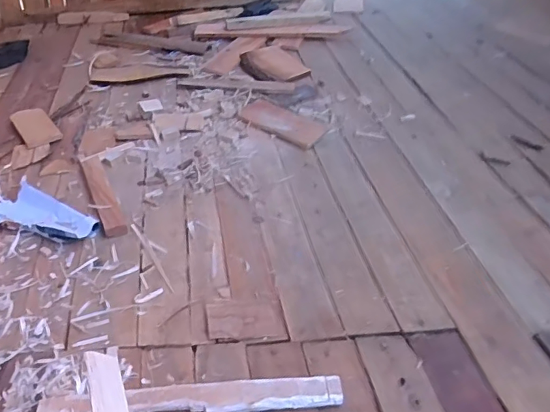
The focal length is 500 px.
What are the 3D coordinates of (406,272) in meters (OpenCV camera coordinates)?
(0.236, 0.120, 1.012)

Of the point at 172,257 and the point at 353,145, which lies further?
the point at 353,145

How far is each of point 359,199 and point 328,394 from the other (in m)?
0.505

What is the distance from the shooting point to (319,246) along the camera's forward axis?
3.437 feet

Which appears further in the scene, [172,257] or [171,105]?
[171,105]

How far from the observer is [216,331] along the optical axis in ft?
2.808

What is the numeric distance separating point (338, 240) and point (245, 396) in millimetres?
420

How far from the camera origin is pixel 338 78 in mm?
1613

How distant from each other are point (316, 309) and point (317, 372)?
0.121 m

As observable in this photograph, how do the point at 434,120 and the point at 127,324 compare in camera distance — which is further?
the point at 434,120

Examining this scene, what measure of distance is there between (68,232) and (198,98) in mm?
652

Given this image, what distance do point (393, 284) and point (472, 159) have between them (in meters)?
0.503

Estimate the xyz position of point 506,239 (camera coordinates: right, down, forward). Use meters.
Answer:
(0.445, 0.062, 1.109)

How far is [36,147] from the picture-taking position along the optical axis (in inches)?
47.38

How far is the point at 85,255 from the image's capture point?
3.150 ft

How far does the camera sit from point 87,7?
2058 mm

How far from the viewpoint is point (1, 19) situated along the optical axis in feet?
6.460

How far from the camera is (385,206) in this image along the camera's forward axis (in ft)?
3.773

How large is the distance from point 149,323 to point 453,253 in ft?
1.961

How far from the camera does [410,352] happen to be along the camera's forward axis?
0.873m

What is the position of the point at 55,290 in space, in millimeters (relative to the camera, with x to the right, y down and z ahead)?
(-414, 161, 895)

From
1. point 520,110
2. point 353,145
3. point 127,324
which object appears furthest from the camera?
point 520,110

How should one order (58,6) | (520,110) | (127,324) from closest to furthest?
1. (127,324)
2. (520,110)
3. (58,6)
